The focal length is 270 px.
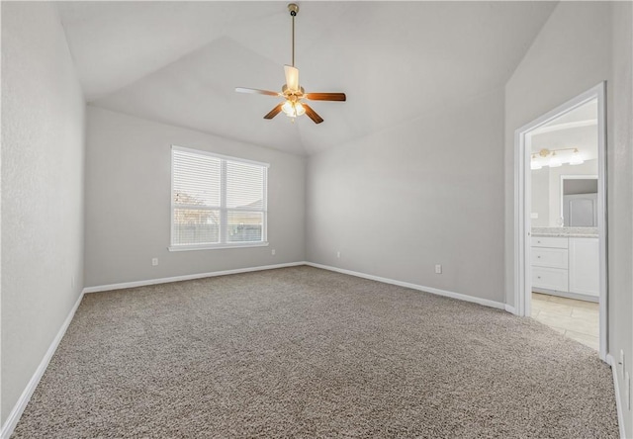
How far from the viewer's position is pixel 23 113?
58.8 inches

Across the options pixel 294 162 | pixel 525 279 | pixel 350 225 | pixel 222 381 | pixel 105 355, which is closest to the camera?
pixel 222 381

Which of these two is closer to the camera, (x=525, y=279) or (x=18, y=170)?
(x=18, y=170)

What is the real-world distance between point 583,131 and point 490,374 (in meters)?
4.59

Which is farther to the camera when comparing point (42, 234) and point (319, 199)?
point (319, 199)

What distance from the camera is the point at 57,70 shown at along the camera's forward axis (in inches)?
86.0

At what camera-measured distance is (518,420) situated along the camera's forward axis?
1.35m

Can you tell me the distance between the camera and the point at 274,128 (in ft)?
17.2

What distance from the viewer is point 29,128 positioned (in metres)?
1.58

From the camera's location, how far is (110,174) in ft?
12.8

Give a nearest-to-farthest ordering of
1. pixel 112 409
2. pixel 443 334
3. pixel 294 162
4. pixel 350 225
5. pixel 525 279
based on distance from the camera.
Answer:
pixel 112 409
pixel 443 334
pixel 525 279
pixel 350 225
pixel 294 162

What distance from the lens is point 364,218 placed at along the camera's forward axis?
4.90m

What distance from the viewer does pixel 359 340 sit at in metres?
2.28

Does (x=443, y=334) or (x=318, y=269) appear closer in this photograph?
(x=443, y=334)

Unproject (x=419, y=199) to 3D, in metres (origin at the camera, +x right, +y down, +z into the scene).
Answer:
(1.53, -0.30, 4.02)

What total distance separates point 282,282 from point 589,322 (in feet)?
12.4

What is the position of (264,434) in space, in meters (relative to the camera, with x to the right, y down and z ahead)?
(-0.24, 1.00, 1.25)

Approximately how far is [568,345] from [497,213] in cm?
148

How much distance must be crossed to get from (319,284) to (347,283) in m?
0.46

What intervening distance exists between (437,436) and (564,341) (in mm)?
1871

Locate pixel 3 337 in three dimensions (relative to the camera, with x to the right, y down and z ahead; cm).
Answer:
(-144, 54, 125)

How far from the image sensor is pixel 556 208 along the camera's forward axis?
14.5 ft

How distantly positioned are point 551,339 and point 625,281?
54.5 inches
